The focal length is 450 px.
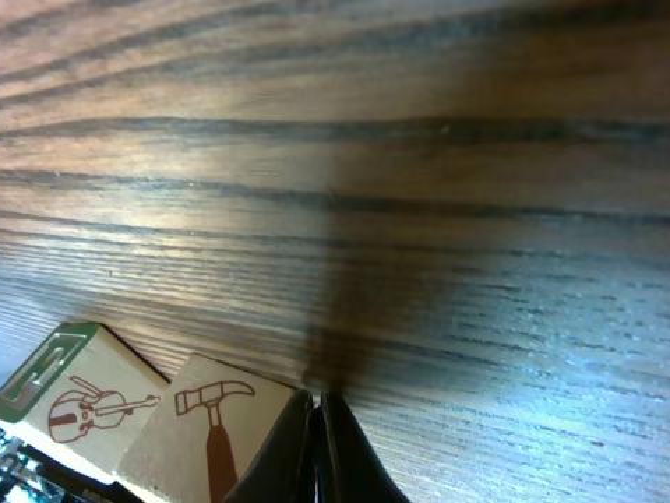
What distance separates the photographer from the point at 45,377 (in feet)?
0.360

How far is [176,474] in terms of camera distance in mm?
86

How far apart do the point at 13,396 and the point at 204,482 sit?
6.1cm

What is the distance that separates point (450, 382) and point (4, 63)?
80mm

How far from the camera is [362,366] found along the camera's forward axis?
8.1cm

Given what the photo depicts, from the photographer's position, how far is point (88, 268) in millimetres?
96

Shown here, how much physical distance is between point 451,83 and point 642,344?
0.124 feet

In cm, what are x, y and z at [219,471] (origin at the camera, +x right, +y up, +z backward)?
(-2.2, -4.3, -8.6)

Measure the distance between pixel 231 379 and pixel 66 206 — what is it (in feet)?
0.161

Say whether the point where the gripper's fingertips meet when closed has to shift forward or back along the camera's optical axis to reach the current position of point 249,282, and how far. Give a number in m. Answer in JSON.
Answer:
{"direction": "back", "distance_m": 0.020}

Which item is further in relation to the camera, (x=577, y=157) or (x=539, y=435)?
(x=539, y=435)

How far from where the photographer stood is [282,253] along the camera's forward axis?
66mm

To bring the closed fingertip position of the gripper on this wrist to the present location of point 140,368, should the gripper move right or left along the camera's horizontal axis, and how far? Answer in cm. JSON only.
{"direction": "left", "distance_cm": 4.9}

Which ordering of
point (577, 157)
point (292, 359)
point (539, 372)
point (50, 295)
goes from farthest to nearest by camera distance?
point (50, 295) > point (292, 359) > point (539, 372) > point (577, 157)

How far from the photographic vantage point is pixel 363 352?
0.077 m

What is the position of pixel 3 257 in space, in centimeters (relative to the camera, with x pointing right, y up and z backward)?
(-8.6, -0.2, -11.2)

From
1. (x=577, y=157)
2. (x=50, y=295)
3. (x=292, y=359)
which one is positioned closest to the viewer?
(x=577, y=157)

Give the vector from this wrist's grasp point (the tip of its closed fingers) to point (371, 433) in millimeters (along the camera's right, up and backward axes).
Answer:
(13, -6, -7)

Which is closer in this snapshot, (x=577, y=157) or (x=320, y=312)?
(x=577, y=157)

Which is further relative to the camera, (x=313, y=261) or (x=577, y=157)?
(x=313, y=261)

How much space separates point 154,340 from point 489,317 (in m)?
0.086

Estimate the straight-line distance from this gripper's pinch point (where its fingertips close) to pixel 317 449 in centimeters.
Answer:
1.5

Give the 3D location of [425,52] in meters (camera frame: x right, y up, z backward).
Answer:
(0.007, 0.017, -0.038)

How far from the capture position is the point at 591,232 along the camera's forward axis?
0.045 m

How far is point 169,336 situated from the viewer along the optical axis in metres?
0.106

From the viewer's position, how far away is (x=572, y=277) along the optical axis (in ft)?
0.163
